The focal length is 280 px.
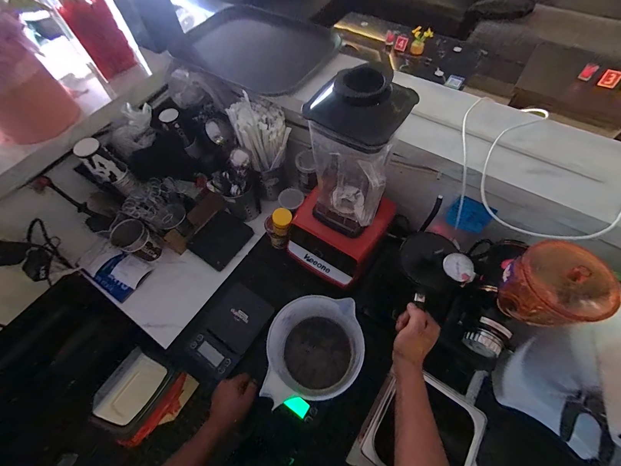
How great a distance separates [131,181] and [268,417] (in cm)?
62.9

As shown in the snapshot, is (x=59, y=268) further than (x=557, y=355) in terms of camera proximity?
Yes

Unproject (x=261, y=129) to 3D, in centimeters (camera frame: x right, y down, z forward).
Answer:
(-11.0, -23.4, 62.4)

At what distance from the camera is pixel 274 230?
671mm

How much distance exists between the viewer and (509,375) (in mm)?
547

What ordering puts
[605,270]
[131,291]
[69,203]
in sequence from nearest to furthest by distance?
[605,270]
[69,203]
[131,291]

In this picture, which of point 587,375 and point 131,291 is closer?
point 587,375

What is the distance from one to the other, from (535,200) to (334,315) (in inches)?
16.47

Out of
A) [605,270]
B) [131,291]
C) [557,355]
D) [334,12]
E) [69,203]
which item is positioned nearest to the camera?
[605,270]

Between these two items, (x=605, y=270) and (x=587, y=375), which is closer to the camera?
(x=605, y=270)

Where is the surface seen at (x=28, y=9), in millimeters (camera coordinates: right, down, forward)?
(-541, -429, 529)

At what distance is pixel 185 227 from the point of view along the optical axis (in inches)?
28.65

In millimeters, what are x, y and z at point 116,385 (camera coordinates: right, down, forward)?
(-639, 502, 906)

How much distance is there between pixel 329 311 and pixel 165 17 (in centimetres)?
79.1

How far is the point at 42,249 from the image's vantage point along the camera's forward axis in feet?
2.06

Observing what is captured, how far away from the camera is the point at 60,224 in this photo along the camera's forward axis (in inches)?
25.34

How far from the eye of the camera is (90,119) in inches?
23.75

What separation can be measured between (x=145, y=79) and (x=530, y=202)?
88.7 cm

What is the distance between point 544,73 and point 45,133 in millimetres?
2162

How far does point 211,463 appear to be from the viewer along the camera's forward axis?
1.608 feet

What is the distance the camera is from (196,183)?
0.73m

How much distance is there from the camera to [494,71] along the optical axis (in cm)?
181.0

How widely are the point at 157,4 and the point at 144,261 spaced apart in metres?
0.62
